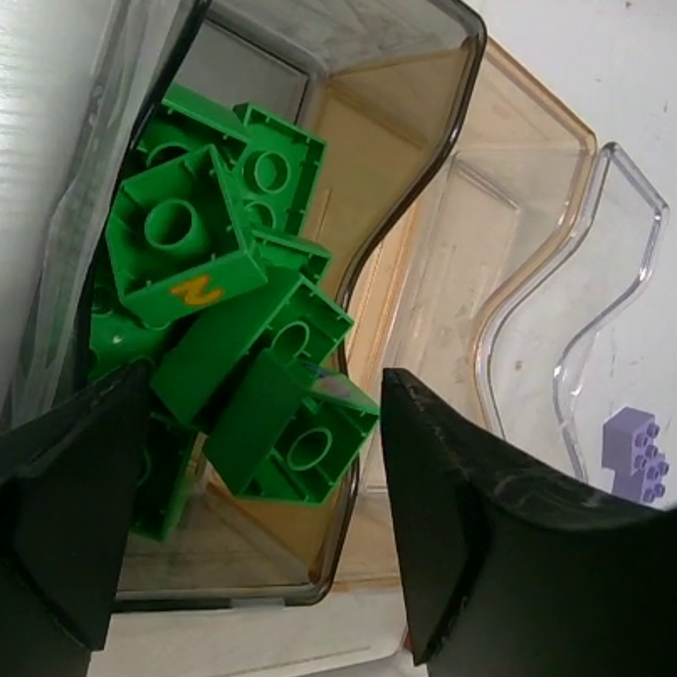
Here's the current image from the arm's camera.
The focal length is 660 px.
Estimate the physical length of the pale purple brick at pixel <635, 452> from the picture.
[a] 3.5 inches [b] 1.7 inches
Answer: b
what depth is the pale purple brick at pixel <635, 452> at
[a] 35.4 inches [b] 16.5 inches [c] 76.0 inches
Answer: b
